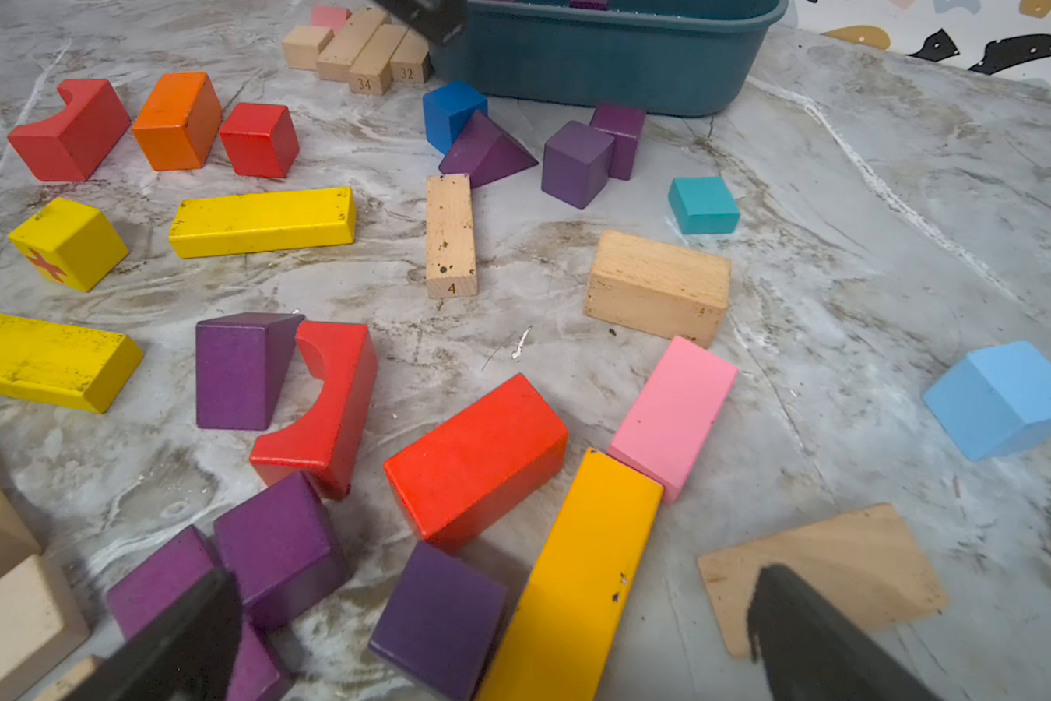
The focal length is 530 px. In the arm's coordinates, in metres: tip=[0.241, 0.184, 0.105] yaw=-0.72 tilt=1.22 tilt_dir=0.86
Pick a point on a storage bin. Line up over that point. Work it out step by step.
Storage bin: at (605, 51)
Going straight down, the gripper lands at: (505, 681)
Error right in the picture ≈ 0.061 m
Error up in the picture ≈ 0.286 m
Picture right, in the arm's axes = (cos(yaw), sin(yaw)) = (cos(-0.72), sin(-0.72)) = (0.752, -0.659)
Picture up, in the arm's axes = (-sin(yaw), cos(yaw)) = (0.659, 0.752)
Move = error right × picture right + error up × picture up = 0.061 × (0.752, -0.659) + 0.286 × (0.659, 0.752) = (0.234, 0.175) m
New position = tip + move = (0.241, 0.184) + (0.234, 0.175) = (0.475, 0.359) m
Length of the move = √(0.234² + 0.175²) = 0.292 m
Lined up to begin with (within 0.02 m)? 0.292 ≥ 0.02, so no
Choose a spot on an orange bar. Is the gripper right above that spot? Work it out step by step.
Orange bar: at (571, 600)
Going straight down, the gripper lands at: (505, 681)
Error right in the picture ≈ 0.021 m
Error up in the picture ≈ 0.020 m
Picture right, in the arm's axes = (cos(yaw), sin(yaw)) = (cos(-0.72), sin(-0.72)) = (0.752, -0.659)
Picture up, in the arm's axes = (-sin(yaw), cos(yaw)) = (0.659, 0.752)
Move = error right × picture right + error up × picture up = 0.021 × (0.752, -0.659) + 0.020 × (0.659, 0.752) = (0.029, 0.001) m
New position = tip + move = (0.241, 0.184) + (0.029, 0.001) = (0.270, 0.185) m
Length of the move = √(0.029² + 0.001²) = 0.029 m
Lined up (within 0.02 m)? 0.029 ≥ 0.02, so no
